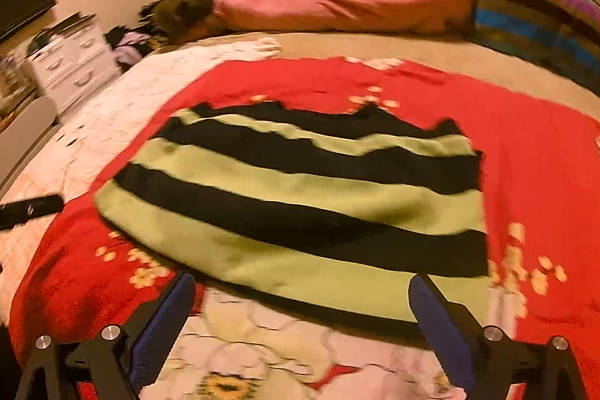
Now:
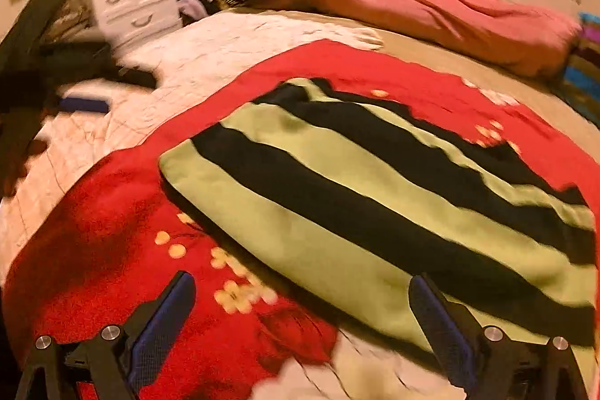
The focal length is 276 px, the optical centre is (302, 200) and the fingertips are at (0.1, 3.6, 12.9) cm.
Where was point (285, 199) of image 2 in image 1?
[172, 206]
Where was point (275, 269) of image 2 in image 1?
[175, 260]
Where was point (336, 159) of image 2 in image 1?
[197, 165]
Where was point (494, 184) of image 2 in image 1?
[333, 144]
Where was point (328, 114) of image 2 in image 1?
[191, 133]
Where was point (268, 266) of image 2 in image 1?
[170, 258]
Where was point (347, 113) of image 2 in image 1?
[203, 128]
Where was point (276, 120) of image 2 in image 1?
[159, 149]
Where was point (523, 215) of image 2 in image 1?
[369, 163]
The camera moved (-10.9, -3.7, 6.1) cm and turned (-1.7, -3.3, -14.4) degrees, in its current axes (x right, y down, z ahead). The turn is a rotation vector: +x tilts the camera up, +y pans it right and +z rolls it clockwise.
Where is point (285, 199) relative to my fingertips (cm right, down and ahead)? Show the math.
Match in image 1: (172, 206)
Lens distortion: too large to triangulate
Depth ≈ 19.8 cm
Right of the camera = (x − centre x) × depth / focal length = (285 − 302) × 19.8 / 276 = -1.2 cm
Down from the camera = (y − centre y) × depth / focal length = (199 − 200) × 19.8 / 276 = -0.1 cm
From the fingertips = (right, down, depth) − fingertips = (-1.2, -0.1, 19.8) − (0.1, 3.6, 12.9) = (-1.3, -3.7, 6.9) cm
Is that point where the fingertips would close? no
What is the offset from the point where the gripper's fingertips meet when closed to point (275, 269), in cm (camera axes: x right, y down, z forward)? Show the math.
Match in image 1: (175, 260)
Lens distortion: too large to triangulate
Depth ≈ 17.8 cm
Right of the camera ≈ -1.8 cm
Down from the camera ≈ 4.6 cm
From the fingertips = (right, down, depth) − fingertips = (-1.8, 4.6, 17.8) − (0.1, 3.6, 12.9) = (-1.9, 1.0, 4.9) cm
Is that point where the fingertips would close? no
